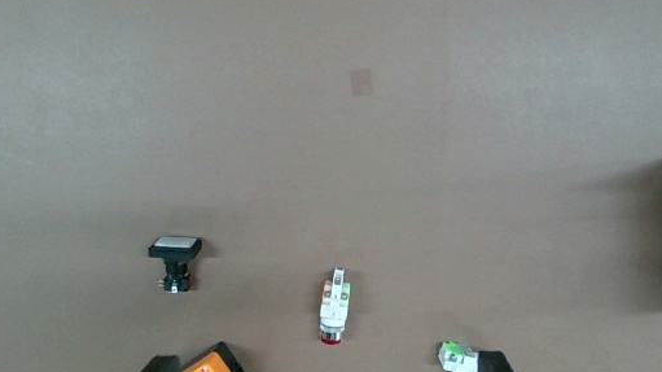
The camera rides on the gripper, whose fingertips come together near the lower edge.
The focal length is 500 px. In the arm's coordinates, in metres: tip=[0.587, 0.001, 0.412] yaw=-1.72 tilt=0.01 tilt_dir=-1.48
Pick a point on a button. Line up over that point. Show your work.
Button: at (334, 307)
Where the gripper would land: (352, 198)
Gap right in the picture ≈ -0.022 m
Gap up in the picture ≈ -0.117 m
Picture right, in the arm's axes = (cos(yaw), sin(yaw)) = (cos(-1.72), sin(-1.72)) = (-0.149, -0.989)
Picture up, in the arm's axes = (-sin(yaw), cos(yaw)) = (0.989, -0.149)
Move = gap right × picture right + gap up × picture up = -0.022 × (-0.149, -0.989) + (-0.117) × (0.989, -0.149) = (-0.112, 0.039) m
Target = tip + move = (0.587, 0.001) + (-0.112, 0.039) = (0.475, 0.040) m
Distance to move = √((-0.112)² + 0.039²) = 0.119 m
Lined up before moving (within 0.02 m)? 0.119 ≥ 0.02, so no
